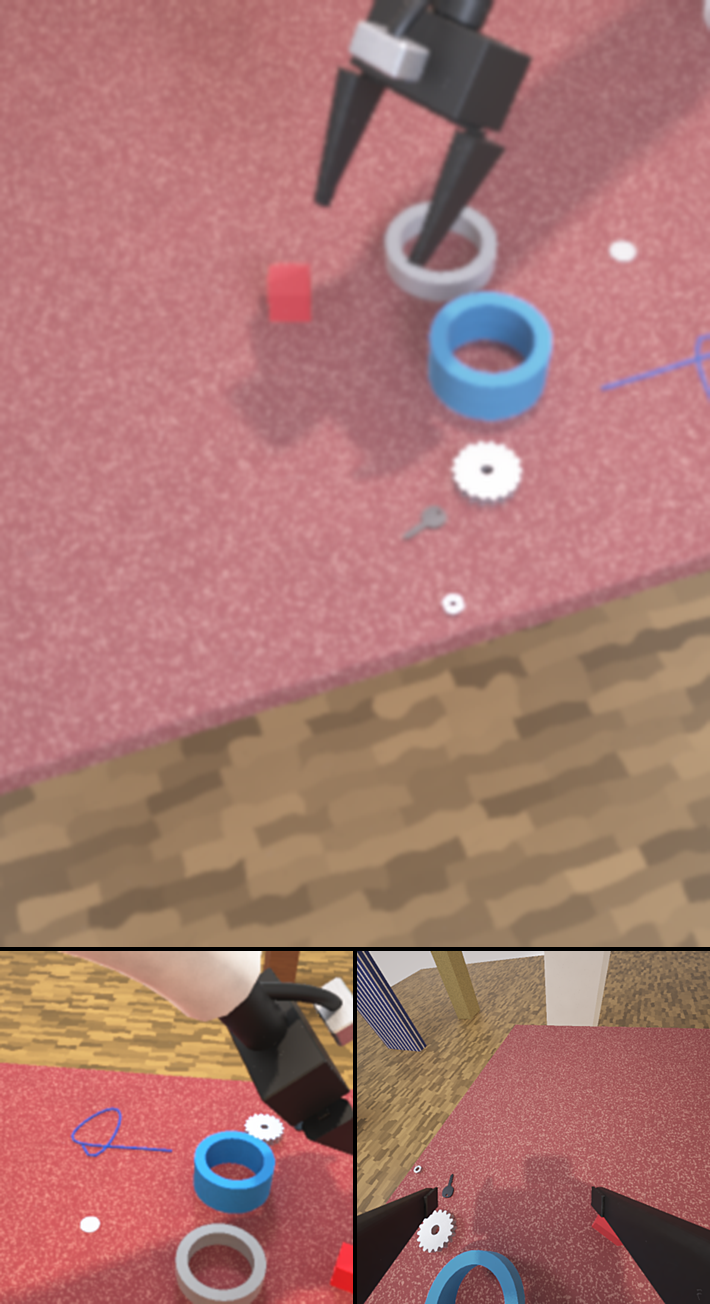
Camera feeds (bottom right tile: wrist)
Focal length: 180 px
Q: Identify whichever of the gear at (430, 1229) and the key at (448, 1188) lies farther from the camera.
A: key
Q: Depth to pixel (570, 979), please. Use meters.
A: 1.040
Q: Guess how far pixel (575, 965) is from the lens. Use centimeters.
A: 98.3
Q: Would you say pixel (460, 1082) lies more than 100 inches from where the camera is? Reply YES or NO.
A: NO
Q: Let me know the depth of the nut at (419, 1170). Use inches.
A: 12.9
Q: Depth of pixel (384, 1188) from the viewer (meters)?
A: 1.037
